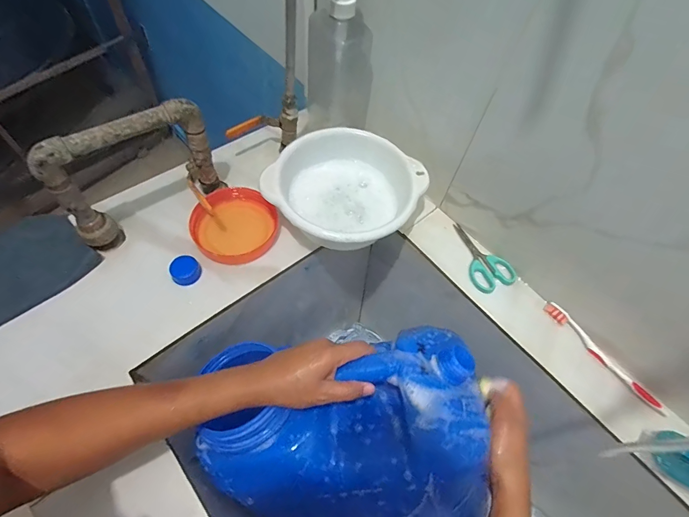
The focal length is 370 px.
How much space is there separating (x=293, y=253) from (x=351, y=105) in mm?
263

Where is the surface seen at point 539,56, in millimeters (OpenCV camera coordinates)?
(196, -204, 374)

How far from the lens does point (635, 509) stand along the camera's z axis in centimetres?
54.6

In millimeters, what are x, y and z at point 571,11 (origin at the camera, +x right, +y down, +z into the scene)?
(205, -223, 335)

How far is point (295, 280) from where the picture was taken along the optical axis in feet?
1.94

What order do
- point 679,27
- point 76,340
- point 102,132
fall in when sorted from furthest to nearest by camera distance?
point 76,340, point 102,132, point 679,27

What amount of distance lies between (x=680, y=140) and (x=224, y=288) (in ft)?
1.77

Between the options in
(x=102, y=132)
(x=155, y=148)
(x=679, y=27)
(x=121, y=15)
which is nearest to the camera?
(x=679, y=27)

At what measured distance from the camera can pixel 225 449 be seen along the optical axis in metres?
0.39

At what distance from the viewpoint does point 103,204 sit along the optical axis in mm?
571

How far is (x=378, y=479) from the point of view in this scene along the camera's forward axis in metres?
0.39

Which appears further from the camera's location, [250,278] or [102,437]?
[250,278]

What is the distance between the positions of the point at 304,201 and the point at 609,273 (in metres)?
0.41

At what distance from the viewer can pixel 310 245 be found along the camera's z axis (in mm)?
558

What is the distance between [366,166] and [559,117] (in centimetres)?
27.3

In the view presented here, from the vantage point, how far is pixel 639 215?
38.5 cm

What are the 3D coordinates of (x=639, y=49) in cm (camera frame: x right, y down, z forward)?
(25.2, -17.8, 31.6)

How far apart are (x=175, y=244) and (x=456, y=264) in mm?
416

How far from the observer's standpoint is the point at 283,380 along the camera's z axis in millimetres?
367

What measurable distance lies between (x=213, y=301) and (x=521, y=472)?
1.372ft

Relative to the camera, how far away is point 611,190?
1.281 feet

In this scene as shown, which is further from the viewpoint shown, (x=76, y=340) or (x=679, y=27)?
(x=76, y=340)
